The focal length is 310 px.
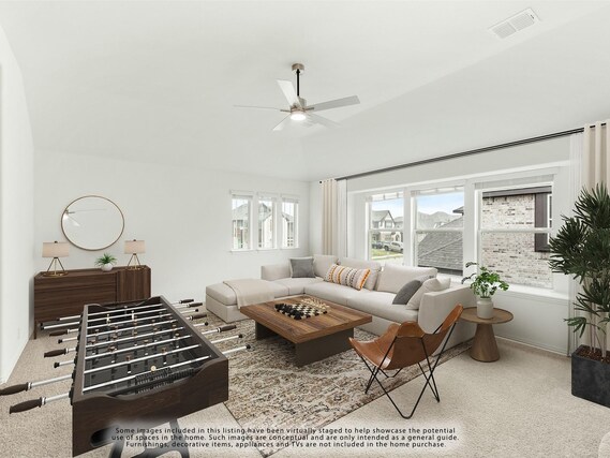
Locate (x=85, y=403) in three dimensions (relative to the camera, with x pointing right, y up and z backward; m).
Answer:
(-0.78, -0.62, -1.11)

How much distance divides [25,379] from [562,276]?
567 centimetres

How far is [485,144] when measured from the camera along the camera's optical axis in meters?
3.97

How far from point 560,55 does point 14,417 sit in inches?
203

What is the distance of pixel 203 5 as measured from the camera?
2226 millimetres

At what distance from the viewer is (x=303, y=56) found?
285 cm

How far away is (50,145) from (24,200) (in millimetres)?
1204

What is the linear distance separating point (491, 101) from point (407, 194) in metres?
2.12

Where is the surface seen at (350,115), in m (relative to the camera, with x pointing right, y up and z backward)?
(0.65, 1.63, -4.42)

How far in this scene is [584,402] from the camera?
8.05 feet

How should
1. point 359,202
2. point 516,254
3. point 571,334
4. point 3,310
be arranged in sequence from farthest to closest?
point 359,202, point 516,254, point 571,334, point 3,310

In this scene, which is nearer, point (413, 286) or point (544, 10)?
point (544, 10)

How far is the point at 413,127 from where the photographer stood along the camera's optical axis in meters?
4.21

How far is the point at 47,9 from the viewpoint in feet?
7.60

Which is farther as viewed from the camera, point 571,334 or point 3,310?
point 571,334

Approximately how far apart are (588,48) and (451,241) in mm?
2786

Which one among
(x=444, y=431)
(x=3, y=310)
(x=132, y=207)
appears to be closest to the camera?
(x=444, y=431)

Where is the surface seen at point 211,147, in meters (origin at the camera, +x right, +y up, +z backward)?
(-1.54, 1.35, -5.16)

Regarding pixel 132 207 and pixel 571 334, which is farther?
pixel 132 207

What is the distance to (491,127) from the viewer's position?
3705mm

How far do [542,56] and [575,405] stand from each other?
2928mm

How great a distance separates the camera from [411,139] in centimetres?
448

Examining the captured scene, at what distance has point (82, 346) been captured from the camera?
5.25 feet
